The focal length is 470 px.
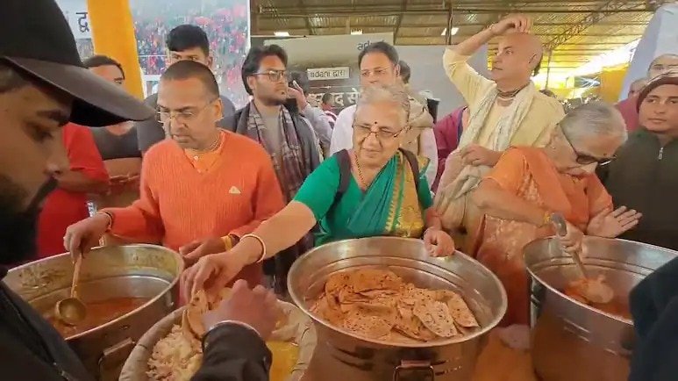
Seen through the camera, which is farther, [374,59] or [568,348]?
[374,59]

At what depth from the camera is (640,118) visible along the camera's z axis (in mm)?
1559

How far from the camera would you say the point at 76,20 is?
203 cm

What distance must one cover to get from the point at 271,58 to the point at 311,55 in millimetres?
873

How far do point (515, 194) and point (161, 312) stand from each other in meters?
0.93

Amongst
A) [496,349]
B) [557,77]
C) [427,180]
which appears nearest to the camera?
[496,349]

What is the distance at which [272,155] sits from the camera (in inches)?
69.9

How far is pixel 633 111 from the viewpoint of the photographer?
1632 millimetres

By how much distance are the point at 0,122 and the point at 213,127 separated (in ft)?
2.85

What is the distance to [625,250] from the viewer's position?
4.00 ft

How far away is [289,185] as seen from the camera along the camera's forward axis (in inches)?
70.1

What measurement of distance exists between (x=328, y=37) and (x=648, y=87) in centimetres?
153

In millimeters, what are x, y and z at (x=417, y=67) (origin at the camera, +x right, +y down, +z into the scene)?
(512, -800, 3076)

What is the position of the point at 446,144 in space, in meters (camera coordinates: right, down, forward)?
(0.48, -0.21, 2.15)

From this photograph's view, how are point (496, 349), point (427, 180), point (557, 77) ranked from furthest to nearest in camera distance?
1. point (557, 77)
2. point (427, 180)
3. point (496, 349)

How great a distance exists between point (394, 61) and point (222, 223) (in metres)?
1.02

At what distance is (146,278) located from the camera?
114 cm

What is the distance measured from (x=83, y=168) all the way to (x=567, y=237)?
1.41 meters

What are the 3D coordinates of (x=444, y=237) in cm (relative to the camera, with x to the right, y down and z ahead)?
(27, 12, 121)

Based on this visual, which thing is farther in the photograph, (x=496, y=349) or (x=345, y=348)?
(x=496, y=349)

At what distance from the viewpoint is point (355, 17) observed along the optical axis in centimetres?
841

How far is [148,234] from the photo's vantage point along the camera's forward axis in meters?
1.30

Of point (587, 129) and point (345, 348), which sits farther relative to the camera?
point (587, 129)
